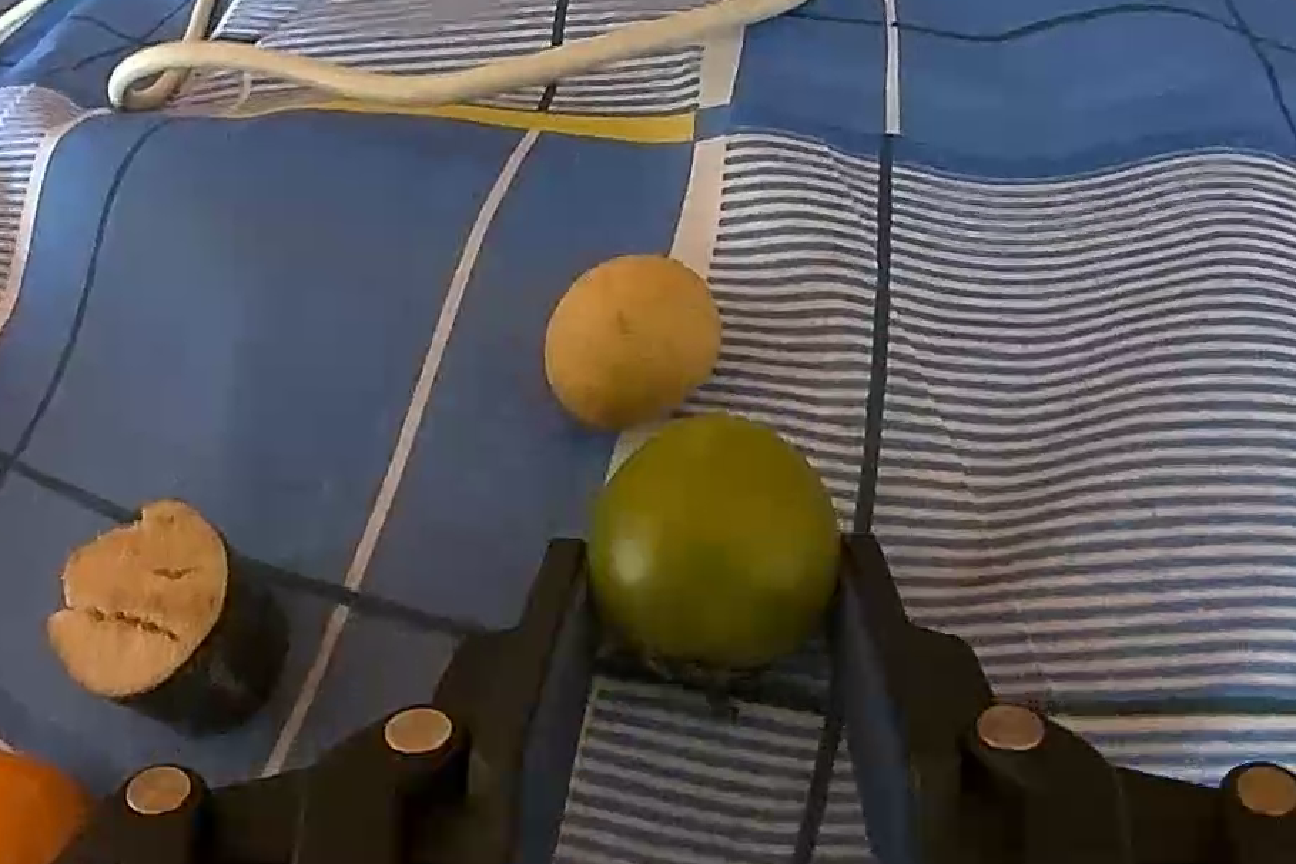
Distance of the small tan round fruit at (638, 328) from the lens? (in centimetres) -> 13 centimetres
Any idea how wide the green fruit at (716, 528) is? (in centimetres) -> 3 centimetres
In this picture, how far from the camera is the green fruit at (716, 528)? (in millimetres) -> 101 millimetres
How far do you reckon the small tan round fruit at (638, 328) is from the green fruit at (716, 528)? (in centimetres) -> 4 centimetres
